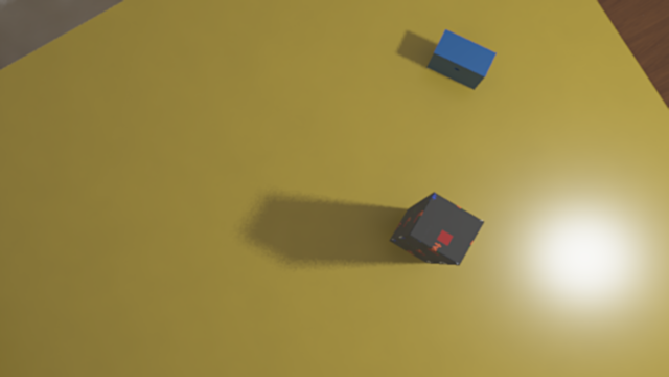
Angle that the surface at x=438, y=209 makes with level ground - 0 deg
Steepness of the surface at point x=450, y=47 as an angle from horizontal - 0 deg
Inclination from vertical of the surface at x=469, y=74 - 1 deg
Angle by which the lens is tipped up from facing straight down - 6 deg
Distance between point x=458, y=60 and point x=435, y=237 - 0.245 m
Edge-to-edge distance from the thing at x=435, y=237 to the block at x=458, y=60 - 0.160 m
